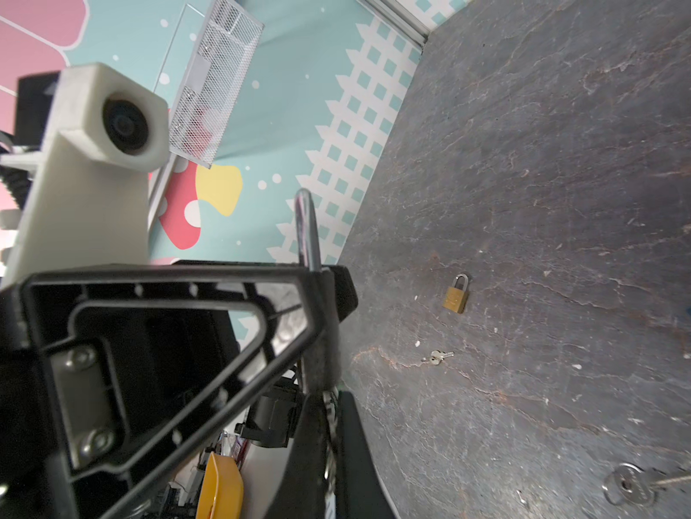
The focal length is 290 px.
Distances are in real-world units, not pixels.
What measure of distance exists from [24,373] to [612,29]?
47.4 cm

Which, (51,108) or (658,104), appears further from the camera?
(658,104)

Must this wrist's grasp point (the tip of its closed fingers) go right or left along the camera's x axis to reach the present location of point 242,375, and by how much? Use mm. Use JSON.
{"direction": "left", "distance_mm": 20}

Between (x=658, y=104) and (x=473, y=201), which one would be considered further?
(x=473, y=201)

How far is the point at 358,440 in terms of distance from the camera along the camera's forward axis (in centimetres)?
7.4

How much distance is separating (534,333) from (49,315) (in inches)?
12.38

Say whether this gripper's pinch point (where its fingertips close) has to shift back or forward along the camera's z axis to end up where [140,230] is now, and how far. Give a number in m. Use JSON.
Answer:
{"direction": "forward", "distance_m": 0.033}

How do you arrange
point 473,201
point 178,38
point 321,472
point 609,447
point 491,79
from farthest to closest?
point 178,38 > point 491,79 > point 473,201 > point 609,447 > point 321,472

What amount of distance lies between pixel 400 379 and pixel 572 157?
0.296 meters

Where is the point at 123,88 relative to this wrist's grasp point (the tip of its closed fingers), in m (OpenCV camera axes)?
(-0.079, -0.108, 0.009)

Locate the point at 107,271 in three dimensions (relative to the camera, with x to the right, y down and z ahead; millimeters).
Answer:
(-63, 3, 73)

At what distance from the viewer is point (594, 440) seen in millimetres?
212

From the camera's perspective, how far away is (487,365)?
29.4cm

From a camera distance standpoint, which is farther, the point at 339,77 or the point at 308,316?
the point at 339,77

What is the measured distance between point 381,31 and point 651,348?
2.510ft

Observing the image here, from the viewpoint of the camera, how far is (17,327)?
72 mm

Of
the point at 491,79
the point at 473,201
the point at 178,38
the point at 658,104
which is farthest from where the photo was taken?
the point at 178,38

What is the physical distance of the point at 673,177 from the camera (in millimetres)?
219

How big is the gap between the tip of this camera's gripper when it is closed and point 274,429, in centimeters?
34.7

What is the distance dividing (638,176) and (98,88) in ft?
1.134

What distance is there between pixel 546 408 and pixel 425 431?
13.1 cm

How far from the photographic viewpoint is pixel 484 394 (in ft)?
0.945

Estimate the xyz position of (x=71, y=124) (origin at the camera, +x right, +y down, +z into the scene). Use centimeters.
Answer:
(-9.5, -4.4, 9.4)

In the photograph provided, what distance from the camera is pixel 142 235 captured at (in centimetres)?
13.1

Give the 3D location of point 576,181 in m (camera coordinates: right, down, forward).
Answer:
(0.211, -0.067, 0.276)

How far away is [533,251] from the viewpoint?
291 mm

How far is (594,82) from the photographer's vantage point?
0.290 metres
